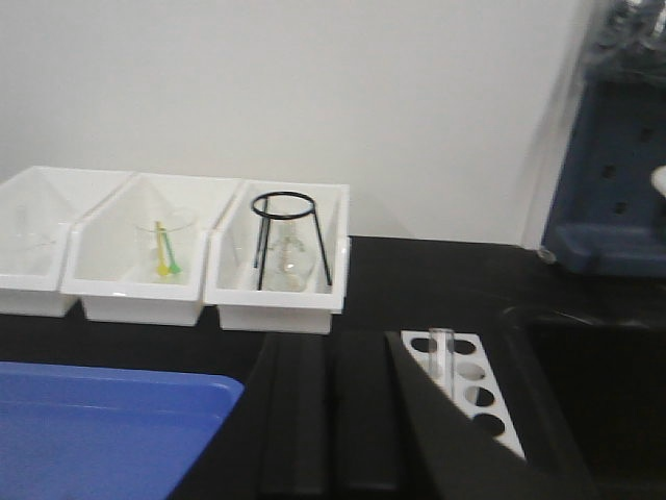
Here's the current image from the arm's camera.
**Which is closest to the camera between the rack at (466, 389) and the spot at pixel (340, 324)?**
the rack at (466, 389)

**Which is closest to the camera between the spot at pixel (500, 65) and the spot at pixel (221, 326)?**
the spot at pixel (221, 326)

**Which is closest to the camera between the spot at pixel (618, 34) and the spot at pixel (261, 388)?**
the spot at pixel (261, 388)

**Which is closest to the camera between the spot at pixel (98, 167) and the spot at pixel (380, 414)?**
the spot at pixel (380, 414)

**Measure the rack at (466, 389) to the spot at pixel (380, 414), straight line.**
0.348 metres

